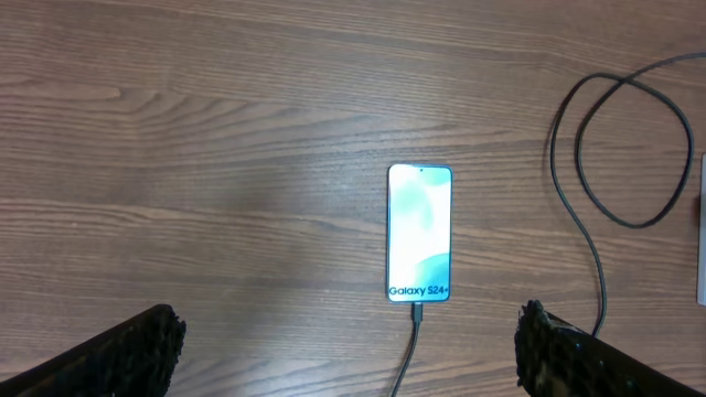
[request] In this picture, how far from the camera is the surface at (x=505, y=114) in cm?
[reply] About 43.8 centimetres
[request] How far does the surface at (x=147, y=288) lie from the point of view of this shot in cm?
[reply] About 38.1 centimetres
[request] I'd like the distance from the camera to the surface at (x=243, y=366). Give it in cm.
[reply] About 39.6 centimetres
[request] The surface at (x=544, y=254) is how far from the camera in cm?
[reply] About 44.7 centimetres
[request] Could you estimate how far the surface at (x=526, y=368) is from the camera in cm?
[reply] About 9.4 centimetres
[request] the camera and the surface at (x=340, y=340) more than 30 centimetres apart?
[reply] Yep
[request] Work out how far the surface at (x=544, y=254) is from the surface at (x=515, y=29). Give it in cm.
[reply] About 28.2 centimetres
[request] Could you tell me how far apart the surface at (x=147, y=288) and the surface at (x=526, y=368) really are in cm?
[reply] About 39.5 centimetres
